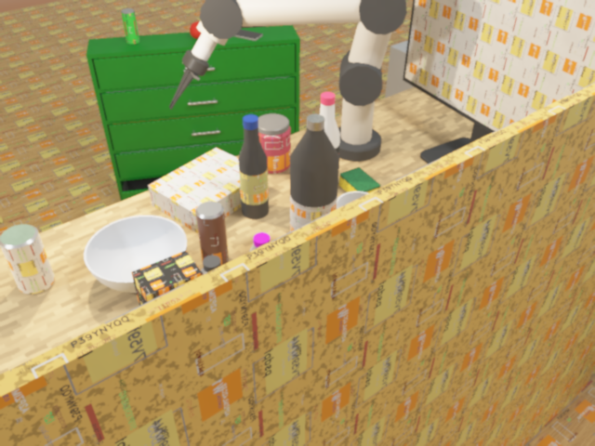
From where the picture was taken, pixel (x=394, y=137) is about 5 ft away.
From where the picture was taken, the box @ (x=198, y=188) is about 4 ft away.
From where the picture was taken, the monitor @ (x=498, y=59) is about 4 ft away.
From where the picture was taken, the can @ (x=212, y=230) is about 3 ft away.
